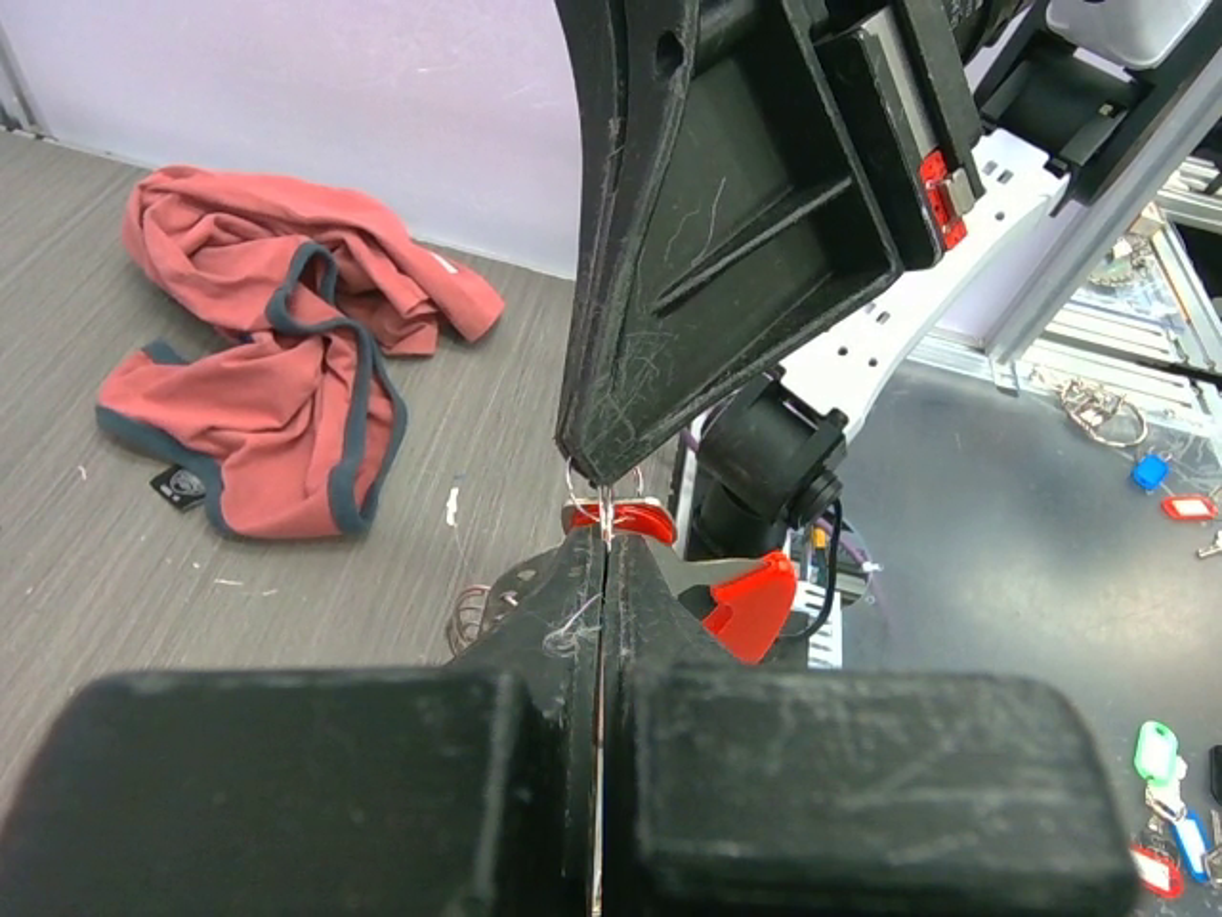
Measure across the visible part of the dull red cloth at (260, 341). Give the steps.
Actual size ≈ 24.1 cm
Edges: (136, 263), (401, 429)
Size in pixels = √((401 − 136)² + (429 − 263)²) = 313 px
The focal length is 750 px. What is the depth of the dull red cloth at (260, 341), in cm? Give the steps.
Distance from the camera = focal length × actual size ÷ size in pixels = 750 × 24.1 ÷ 313 = 57.7 cm
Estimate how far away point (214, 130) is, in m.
0.723
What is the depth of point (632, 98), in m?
0.144
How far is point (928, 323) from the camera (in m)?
0.434
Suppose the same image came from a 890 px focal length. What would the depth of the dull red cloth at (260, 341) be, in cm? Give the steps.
Distance from the camera = focal length × actual size ÷ size in pixels = 890 × 24.1 ÷ 313 = 68.5 cm
